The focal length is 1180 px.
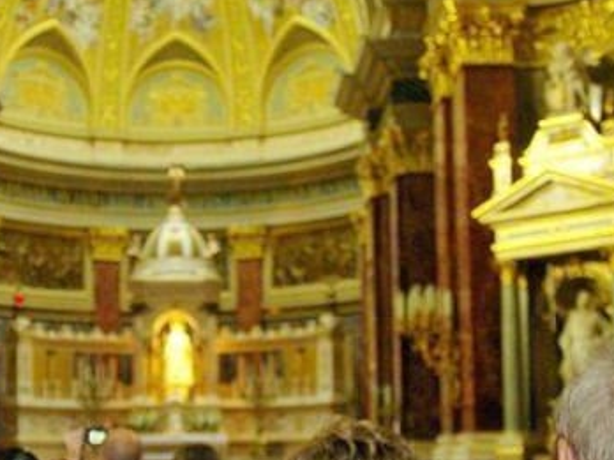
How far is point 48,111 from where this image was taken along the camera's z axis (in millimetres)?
28905

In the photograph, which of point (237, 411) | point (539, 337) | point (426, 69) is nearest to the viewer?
point (539, 337)

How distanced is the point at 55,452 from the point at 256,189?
317 inches

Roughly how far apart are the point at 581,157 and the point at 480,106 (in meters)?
1.67

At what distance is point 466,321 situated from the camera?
13.0m

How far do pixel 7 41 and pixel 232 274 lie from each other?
25.0 feet

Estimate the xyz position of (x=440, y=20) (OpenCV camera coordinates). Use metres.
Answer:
(1.50, -2.39, 14.11)

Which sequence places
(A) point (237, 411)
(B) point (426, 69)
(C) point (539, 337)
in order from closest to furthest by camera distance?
1. (C) point (539, 337)
2. (B) point (426, 69)
3. (A) point (237, 411)

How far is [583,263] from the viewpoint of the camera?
12.2 meters

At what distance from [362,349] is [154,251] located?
18.3 ft

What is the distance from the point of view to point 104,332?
2754 centimetres

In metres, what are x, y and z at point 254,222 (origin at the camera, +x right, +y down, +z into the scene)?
(-1.27, -0.16, 28.68)

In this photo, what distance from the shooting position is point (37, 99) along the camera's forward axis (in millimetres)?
28742

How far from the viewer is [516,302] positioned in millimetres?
12477

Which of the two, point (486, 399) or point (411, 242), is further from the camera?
point (411, 242)

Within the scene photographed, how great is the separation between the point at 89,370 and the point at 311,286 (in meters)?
5.61

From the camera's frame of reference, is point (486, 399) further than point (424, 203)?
No

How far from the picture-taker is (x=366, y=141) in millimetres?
20771

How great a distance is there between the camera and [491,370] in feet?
42.3

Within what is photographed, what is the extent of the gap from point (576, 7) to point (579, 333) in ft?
11.8

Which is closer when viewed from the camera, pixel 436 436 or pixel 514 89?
pixel 514 89

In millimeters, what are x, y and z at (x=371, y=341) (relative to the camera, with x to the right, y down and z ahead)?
(1051, 1844, 19728)

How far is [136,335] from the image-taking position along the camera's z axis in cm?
2610
